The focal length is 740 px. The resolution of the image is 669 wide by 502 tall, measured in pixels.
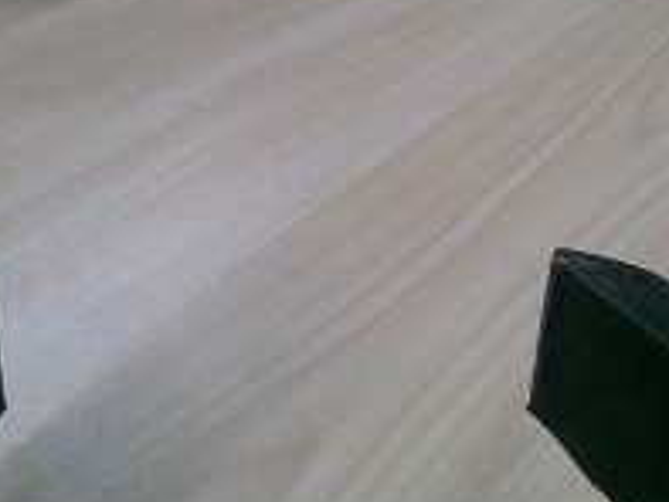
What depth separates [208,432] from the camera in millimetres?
137

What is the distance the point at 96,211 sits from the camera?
0.151m

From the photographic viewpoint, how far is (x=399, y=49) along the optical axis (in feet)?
0.681

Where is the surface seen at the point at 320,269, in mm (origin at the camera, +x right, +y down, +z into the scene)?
(-4, 4, 163)

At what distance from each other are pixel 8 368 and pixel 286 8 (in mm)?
123

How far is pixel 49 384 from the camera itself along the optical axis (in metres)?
0.130

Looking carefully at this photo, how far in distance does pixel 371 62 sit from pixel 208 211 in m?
0.069

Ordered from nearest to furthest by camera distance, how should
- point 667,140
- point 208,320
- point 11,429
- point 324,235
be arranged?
point 11,429
point 208,320
point 324,235
point 667,140

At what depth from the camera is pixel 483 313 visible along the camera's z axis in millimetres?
173

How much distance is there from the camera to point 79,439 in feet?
0.417

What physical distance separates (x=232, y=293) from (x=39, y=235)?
42 mm

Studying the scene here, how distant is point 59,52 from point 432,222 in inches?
3.85

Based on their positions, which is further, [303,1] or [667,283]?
[303,1]

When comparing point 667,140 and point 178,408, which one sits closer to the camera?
point 178,408

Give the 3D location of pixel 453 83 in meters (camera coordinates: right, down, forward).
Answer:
(0.031, -0.046, 0.208)

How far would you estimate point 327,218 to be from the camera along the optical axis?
17.1cm

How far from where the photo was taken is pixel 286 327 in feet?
0.503

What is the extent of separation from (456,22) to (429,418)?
12.1 cm

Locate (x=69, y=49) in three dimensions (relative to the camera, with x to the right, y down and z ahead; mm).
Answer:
(-64, -49, 169)

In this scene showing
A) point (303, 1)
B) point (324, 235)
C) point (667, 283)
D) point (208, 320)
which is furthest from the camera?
point (303, 1)

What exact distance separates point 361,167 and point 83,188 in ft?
0.220

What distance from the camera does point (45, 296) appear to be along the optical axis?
13.7 centimetres

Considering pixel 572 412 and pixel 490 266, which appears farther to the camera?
pixel 490 266
